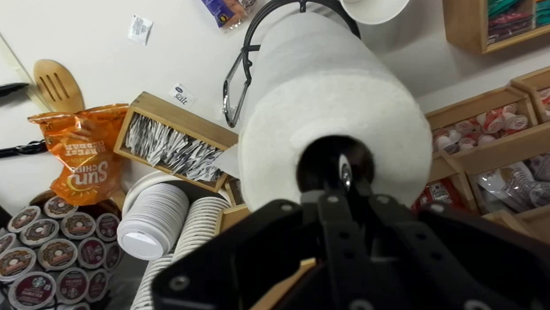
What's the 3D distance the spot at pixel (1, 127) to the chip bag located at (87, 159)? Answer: 18.2 centimetres
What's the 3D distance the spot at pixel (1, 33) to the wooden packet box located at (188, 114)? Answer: 28.1 centimetres
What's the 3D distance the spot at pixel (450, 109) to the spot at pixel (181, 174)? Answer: 46.3 centimetres
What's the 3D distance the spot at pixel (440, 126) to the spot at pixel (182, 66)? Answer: 43.0 centimetres
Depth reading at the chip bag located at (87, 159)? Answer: Roughly 49.7 centimetres from the viewpoint.
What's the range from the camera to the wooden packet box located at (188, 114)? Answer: Close to 53.6 centimetres.
